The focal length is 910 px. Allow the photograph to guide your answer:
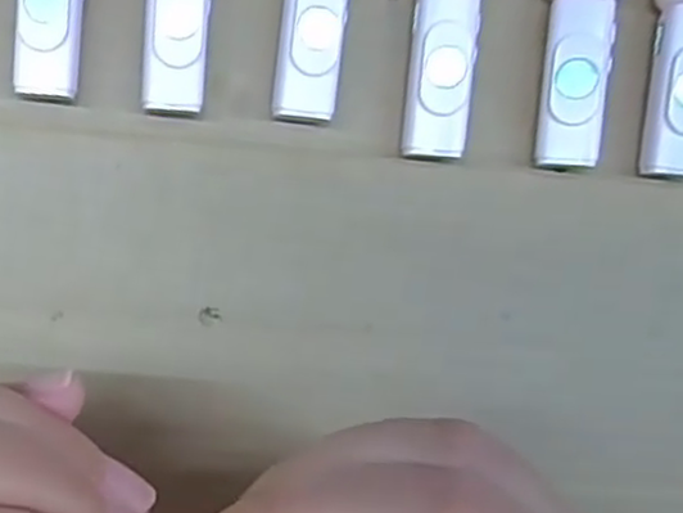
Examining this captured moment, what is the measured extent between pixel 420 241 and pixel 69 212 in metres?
0.096

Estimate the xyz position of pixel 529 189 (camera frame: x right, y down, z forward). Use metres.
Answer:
(0.051, -0.018, 0.266)

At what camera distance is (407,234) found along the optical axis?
25.8 cm

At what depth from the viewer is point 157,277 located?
0.237 meters

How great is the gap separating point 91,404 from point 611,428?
14.4 cm

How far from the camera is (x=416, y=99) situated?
0.245m

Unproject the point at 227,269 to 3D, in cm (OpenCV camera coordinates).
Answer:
(-3.1, 0.3, 24.2)

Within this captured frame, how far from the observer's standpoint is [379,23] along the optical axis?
0.835ft

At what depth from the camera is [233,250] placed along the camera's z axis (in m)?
0.243

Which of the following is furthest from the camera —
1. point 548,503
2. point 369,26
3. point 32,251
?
point 369,26

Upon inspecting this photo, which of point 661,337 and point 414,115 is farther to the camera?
point 661,337

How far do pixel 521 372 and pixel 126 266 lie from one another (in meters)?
0.112

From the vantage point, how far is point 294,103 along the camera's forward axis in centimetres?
23.7

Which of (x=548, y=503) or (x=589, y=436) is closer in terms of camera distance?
(x=548, y=503)

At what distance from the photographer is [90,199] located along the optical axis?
23.2 cm

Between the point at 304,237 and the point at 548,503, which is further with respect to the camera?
the point at 304,237

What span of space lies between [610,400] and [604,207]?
0.177 feet

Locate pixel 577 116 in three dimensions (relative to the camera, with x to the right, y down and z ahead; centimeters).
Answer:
(6.0, -3.6, 25.3)

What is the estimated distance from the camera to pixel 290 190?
247 millimetres

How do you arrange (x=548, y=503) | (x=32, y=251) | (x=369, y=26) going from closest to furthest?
(x=548, y=503), (x=32, y=251), (x=369, y=26)

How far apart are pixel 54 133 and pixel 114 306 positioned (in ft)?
0.158

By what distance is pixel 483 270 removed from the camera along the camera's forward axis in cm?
26.2
